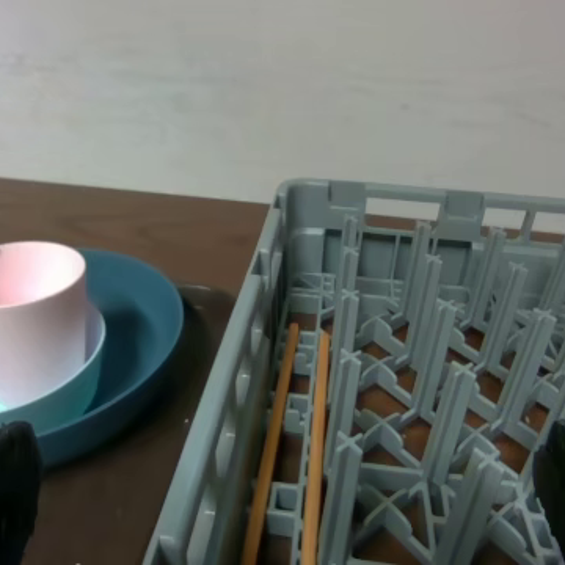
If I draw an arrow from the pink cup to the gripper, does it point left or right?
right

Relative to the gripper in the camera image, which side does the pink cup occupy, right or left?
left

